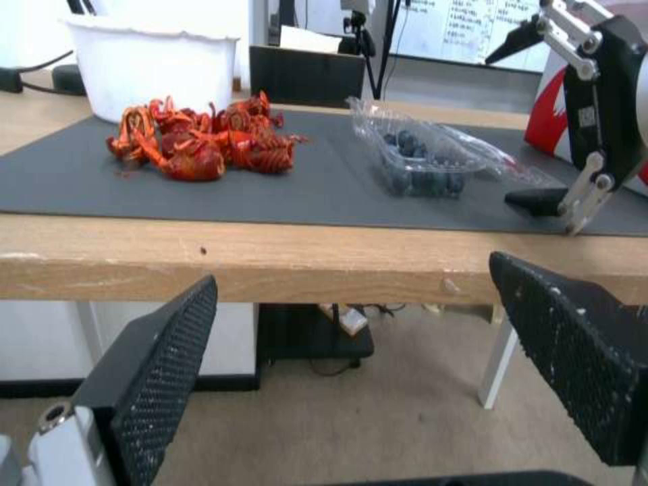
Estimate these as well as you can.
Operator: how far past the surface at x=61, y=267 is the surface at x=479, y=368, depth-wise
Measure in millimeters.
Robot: 1093
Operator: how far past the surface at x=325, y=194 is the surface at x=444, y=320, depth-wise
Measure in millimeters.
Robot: 1206
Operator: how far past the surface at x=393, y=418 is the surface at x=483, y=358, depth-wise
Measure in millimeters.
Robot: 248
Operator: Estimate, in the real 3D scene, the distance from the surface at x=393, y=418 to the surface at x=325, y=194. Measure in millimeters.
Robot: 944
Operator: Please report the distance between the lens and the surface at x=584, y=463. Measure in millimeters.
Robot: 1035
